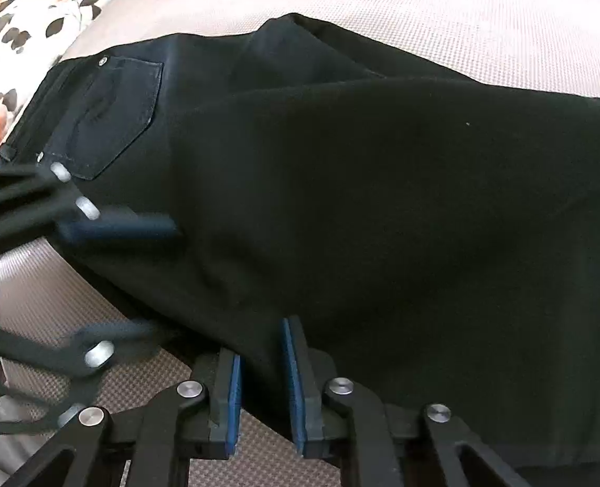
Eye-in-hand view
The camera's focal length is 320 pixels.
Relative to the camera, the pants located at (x=367, y=181) sits at a depth of 13.9 centimeters.
From the pants located at (x=367, y=181) to the floral cushion located at (x=15, y=60) it is 66.5 centimeters.
Weighing the floral cushion located at (x=15, y=60) against the spot at (x=426, y=429) for camera distance, the nearer is the spot at (x=426, y=429).
The z-distance from the camera to the spot at (x=168, y=127) is 18.5 centimeters.
Looking through the camera, the spot at (x=170, y=26) is about 28.2 centimeters away.
